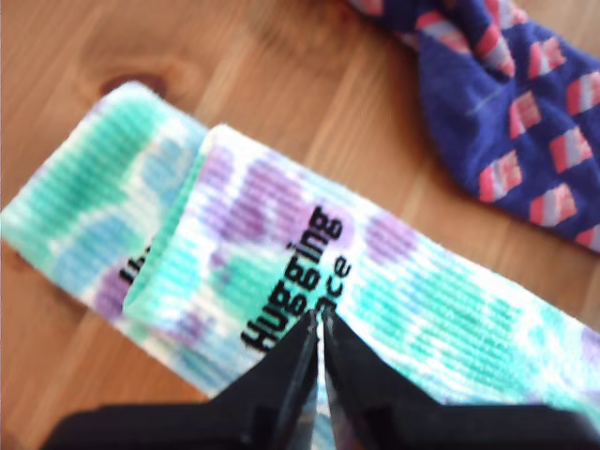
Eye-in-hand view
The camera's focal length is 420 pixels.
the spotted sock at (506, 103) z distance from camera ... 17.0 centimetres
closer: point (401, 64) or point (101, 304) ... point (101, 304)
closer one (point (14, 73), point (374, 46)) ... point (14, 73)
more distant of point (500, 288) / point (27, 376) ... point (500, 288)
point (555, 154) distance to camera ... 18.1 centimetres
